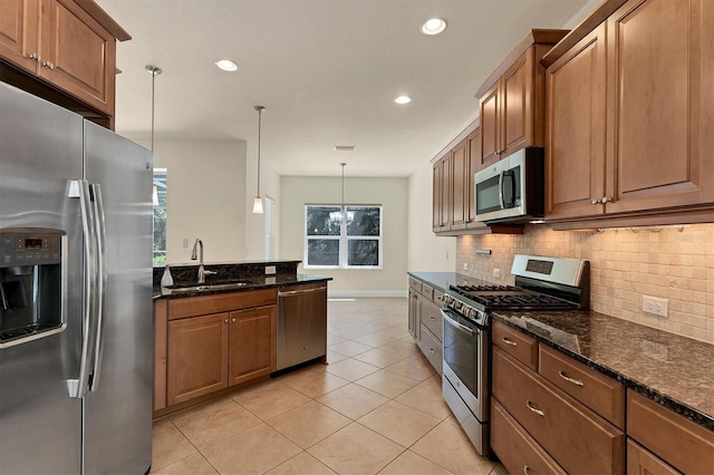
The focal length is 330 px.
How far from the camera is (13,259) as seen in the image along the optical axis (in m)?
1.10

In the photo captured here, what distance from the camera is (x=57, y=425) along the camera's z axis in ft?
4.17

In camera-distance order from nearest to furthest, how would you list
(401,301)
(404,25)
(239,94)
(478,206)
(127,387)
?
1. (127,387)
2. (404,25)
3. (478,206)
4. (239,94)
5. (401,301)

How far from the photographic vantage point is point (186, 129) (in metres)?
4.29

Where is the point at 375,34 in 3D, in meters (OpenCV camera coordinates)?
(0.13, -1.41, 2.26)

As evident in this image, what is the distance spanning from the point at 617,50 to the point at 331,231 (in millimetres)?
6395

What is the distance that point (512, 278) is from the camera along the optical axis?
2908mm

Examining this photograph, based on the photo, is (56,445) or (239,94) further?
(239,94)

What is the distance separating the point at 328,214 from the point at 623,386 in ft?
22.1

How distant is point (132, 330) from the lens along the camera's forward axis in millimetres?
1670

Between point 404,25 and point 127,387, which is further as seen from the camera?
point 404,25

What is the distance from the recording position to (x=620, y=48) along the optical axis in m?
1.43

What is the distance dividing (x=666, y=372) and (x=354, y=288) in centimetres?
655

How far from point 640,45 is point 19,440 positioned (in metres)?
2.76

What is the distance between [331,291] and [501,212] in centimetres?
555

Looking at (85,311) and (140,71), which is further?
(140,71)

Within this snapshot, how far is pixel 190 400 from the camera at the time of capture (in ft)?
8.41

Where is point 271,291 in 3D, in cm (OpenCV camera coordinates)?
(-80, 50, 304)

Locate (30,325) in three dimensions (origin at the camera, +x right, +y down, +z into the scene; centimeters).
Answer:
(-122, 33, 122)

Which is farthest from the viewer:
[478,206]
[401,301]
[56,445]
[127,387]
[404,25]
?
[401,301]

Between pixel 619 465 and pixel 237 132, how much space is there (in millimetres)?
4666

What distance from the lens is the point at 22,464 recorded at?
3.74ft

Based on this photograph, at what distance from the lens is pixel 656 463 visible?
3.10ft
